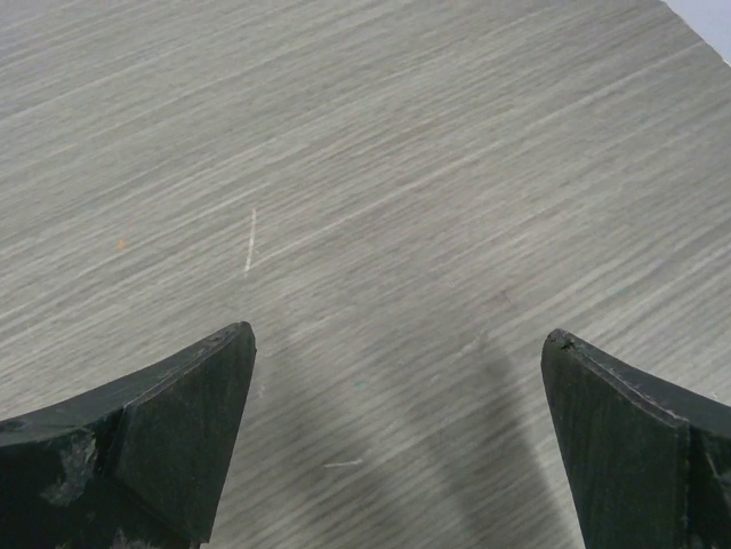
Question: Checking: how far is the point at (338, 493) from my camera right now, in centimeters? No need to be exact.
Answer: 17 centimeters

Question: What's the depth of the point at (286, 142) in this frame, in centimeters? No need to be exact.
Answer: 23 centimeters

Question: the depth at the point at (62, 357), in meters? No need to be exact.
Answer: 0.19 meters

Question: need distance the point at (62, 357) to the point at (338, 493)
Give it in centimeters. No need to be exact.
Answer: 12 centimeters

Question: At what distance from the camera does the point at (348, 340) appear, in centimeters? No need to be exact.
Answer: 19 centimeters

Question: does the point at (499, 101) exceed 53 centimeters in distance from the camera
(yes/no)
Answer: no

